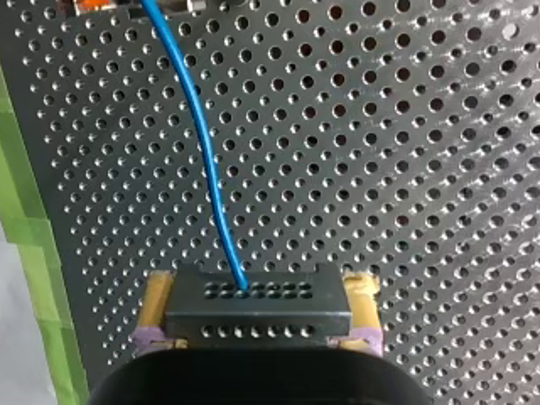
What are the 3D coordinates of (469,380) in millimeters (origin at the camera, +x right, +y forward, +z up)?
(156, 401, -140)

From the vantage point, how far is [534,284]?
359 mm

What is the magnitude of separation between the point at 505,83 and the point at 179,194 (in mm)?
236

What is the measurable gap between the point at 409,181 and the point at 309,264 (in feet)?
0.324

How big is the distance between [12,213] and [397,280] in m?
0.330

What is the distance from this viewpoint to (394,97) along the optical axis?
0.331 meters

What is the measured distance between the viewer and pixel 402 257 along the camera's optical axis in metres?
0.373

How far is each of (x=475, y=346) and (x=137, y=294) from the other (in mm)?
279

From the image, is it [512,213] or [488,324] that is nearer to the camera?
[512,213]

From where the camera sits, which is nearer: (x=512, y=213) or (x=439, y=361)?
(x=512, y=213)

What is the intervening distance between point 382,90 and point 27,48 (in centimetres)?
25.8

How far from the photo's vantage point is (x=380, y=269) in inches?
14.99

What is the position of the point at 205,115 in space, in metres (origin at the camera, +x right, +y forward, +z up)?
(-0.047, 0.365, 0.062)

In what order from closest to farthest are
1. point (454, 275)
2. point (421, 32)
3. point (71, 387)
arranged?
1. point (421, 32)
2. point (454, 275)
3. point (71, 387)

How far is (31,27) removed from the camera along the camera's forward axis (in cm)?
36.9

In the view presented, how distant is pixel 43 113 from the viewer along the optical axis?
0.397 metres

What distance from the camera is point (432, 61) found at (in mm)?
318

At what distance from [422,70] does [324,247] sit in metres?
0.142

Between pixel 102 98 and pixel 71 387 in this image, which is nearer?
pixel 102 98

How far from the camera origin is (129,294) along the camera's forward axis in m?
0.446

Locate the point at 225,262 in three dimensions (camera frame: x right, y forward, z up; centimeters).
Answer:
(-3.7, 41.6, -4.9)

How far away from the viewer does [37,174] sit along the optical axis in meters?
0.418

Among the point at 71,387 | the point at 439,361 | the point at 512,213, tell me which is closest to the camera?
the point at 512,213
